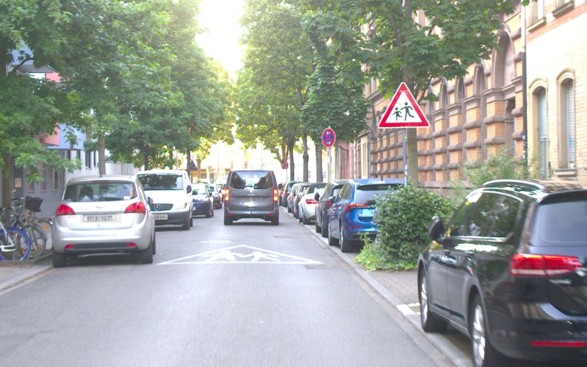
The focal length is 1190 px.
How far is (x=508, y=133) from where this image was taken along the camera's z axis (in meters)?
32.0

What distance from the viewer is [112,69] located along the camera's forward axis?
22.6 metres

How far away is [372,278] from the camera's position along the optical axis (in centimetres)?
1838

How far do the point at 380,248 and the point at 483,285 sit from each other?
12.9 m

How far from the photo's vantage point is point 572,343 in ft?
25.2

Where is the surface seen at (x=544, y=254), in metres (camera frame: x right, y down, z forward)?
(1.66, 0.47, 7.93)

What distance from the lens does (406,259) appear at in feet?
61.8

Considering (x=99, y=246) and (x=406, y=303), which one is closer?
(x=406, y=303)

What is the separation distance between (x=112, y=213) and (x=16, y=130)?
7.44ft

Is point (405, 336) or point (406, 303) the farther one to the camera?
point (406, 303)

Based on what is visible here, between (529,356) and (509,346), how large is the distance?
217 mm

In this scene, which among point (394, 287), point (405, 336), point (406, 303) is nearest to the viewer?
point (405, 336)

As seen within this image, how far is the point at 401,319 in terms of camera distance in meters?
13.3

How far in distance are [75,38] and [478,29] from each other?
29.1 feet

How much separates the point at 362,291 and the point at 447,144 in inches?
1037

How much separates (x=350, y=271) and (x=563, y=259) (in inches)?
476

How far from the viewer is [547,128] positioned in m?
27.9

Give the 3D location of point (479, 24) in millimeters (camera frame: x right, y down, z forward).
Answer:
(2938, -2495, 18932)

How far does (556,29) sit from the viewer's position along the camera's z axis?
2643 cm

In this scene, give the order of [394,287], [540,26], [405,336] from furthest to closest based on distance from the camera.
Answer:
[540,26] > [394,287] > [405,336]

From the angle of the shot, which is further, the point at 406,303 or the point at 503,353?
the point at 406,303

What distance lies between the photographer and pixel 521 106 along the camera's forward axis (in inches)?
1245

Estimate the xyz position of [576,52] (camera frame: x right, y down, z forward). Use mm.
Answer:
(5854, -2703, 24763)
